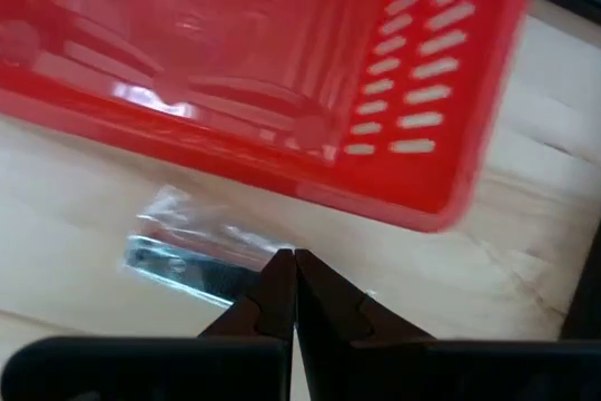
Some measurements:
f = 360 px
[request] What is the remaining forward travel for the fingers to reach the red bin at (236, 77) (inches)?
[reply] 1.3 inches along the approach axis.
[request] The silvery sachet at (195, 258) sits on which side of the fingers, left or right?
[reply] I'm going with left.
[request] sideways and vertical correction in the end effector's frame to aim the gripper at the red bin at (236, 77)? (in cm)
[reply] Go 1.8 centimetres left and 5.2 centimetres up.
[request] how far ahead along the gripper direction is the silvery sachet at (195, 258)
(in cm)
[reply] About 1.5 centimetres.
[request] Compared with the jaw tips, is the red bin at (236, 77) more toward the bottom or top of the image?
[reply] The red bin at (236, 77) is closer to the top edge than the jaw tips.
